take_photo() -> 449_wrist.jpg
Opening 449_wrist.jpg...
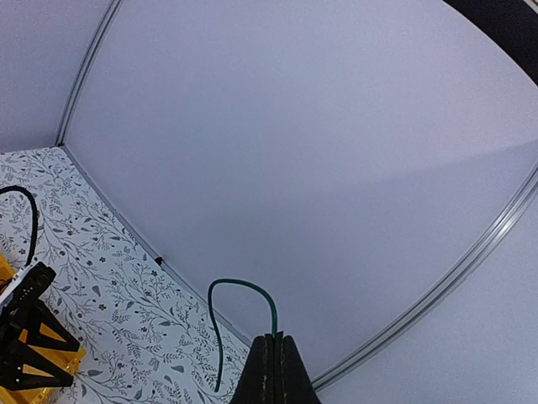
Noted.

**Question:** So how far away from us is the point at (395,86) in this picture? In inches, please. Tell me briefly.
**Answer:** The depth of the point at (395,86) is 20 inches.

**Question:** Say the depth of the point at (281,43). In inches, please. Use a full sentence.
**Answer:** Measured from the camera, the point at (281,43) is 22 inches away.

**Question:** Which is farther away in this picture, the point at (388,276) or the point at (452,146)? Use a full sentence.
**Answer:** Ranking the point at (388,276) and the point at (452,146) by depth, the farther comes out as the point at (388,276).

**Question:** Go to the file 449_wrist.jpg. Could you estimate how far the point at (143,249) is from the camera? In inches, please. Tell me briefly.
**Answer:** The point at (143,249) is at a depth of 30 inches.

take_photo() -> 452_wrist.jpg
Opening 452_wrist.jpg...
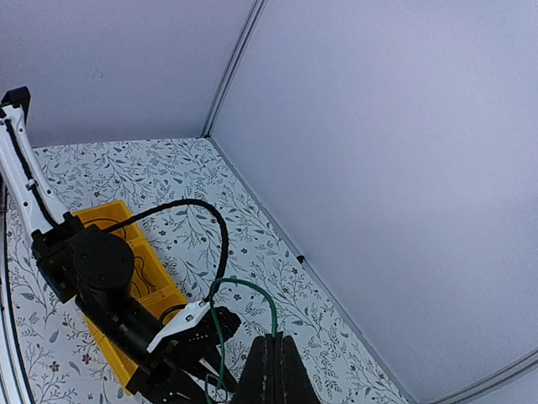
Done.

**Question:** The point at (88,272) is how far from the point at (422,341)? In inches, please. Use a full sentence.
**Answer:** The real-world distance between the point at (422,341) and the point at (88,272) is approximately 27 inches.

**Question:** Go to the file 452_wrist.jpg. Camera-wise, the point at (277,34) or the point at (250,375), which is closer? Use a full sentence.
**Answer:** When the point at (277,34) and the point at (250,375) are compared by distance to the camera, the closer is the point at (250,375).

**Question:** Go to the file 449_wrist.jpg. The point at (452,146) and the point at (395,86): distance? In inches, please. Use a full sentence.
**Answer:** Taking depth into account, the point at (452,146) and the point at (395,86) are 6 inches apart.

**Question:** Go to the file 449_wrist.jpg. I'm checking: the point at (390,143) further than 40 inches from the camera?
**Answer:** no

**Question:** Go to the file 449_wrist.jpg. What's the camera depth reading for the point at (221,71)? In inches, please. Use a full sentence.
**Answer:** The camera sees the point at (221,71) at a depth of 24 inches.

